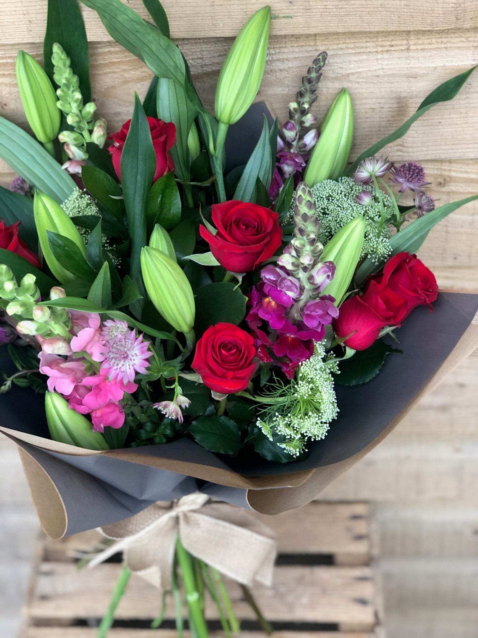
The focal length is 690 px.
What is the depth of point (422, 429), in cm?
91.1
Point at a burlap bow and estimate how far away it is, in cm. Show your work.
Pixel: (197, 536)
Endpoints: (103, 533), (275, 544)
Size in the image = √((275 − 103)² + (544 − 533)²) = 172 px
Physical size ≈ 18.7 cm
Depth = focal length × physical size / size in the image = 690 × 18.7 / 172 = 75.0 cm
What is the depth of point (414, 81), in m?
0.620
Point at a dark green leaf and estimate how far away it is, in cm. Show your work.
Pixel: (255, 167)
Endpoints: (243, 201), (265, 116)
Size in the image = √((265 − 243)² + (201 − 116)²) = 88 px
Physical size ≈ 7.2 cm
Depth = focal length × physical size / size in the image = 690 × 7.2 / 88 = 56.5 cm
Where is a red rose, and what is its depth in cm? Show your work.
Pixel: (243, 235)
Endpoints: (201, 236), (282, 233)
Size in the image = √((282 − 201)² + (236 − 233)²) = 81 px
Physical size ≈ 5.5 cm
Depth = focal length × physical size / size in the image = 690 × 5.5 / 81 = 46.9 cm
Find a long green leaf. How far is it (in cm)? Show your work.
Pixel: (136, 183)
Endpoints: (136, 94), (138, 289)
Size in the image = √((138 − 136)² + (289 − 94)²) = 195 px
Physical size ≈ 14.2 cm
Depth = focal length × physical size / size in the image = 690 × 14.2 / 195 = 50.2 cm
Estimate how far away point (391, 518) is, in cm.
100.4
